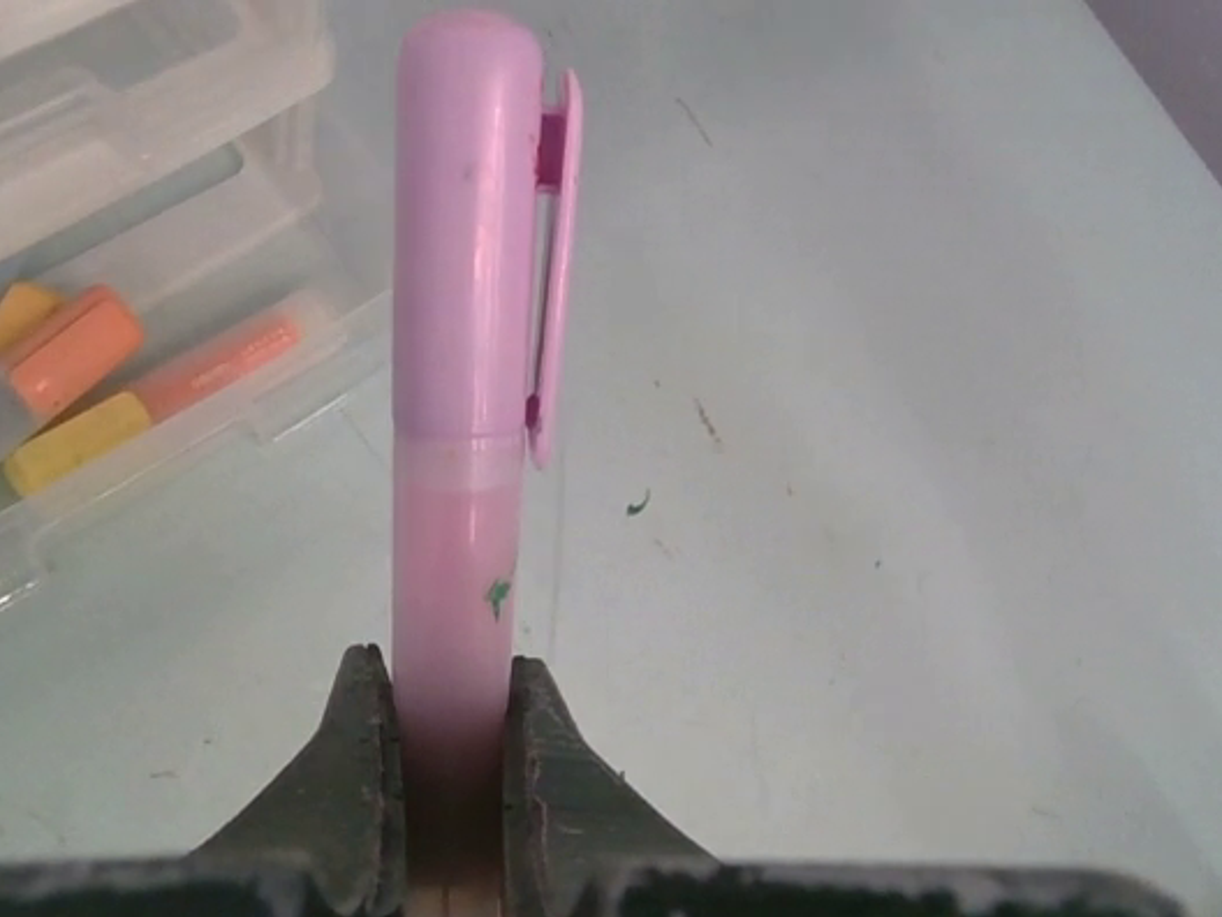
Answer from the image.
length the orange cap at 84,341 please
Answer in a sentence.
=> Tip to tip, the orange cap at 84,341 measures about 1.6 inches.
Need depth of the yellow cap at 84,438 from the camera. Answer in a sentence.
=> By my estimate, the yellow cap at 84,438 is 12.1 inches from the camera.
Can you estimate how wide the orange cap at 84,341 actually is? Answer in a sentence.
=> A gripper closing on the orange cap at 84,341 needs an opening of about 0.9 inches.
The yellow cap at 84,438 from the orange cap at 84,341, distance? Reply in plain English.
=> Straight-line distance, the yellow cap at 84,438 to the orange cap at 84,341: 1.2 inches.
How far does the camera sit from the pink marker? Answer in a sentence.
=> Looking through the camera, the pink marker is about 3.6 inches away.
